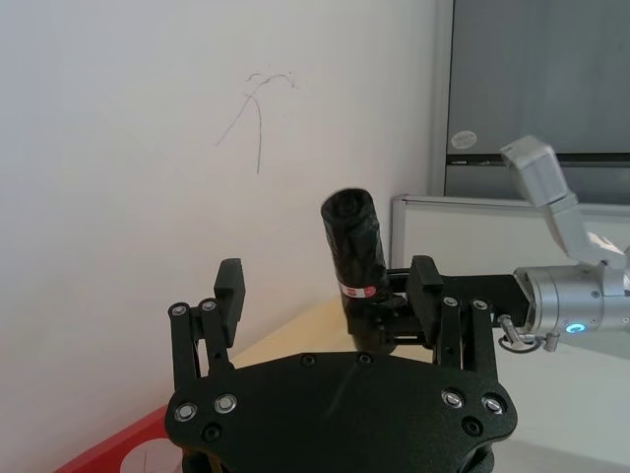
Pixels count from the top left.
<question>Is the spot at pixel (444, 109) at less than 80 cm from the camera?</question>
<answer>no</answer>
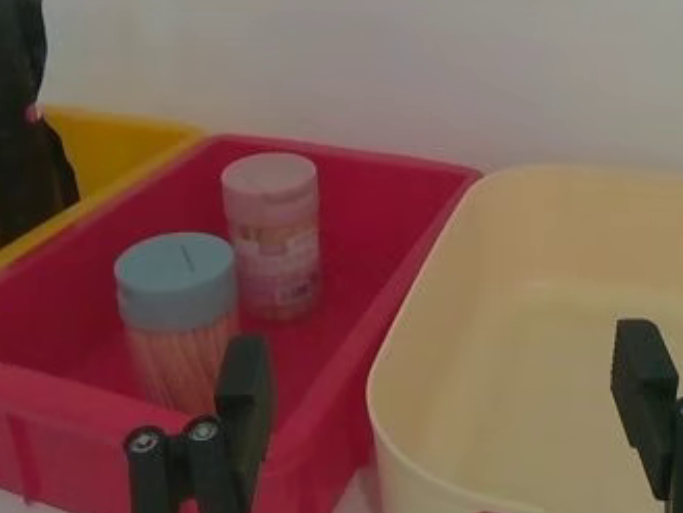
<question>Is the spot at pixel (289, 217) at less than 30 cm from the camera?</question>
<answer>no</answer>
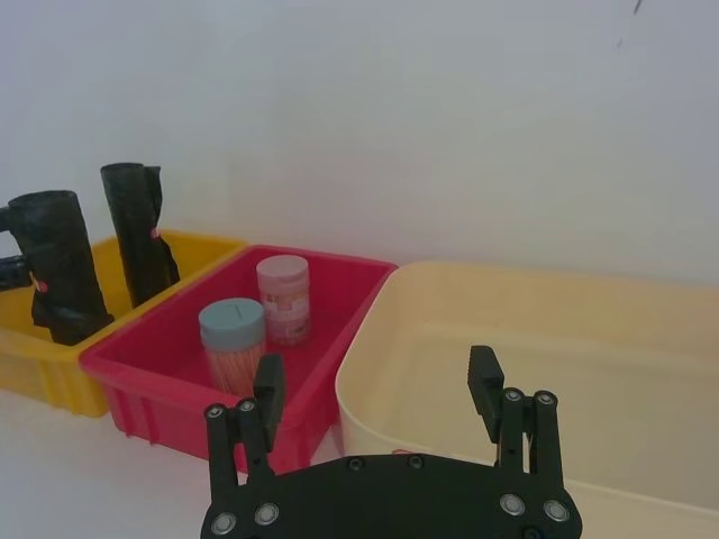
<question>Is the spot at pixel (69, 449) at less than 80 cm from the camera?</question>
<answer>yes</answer>
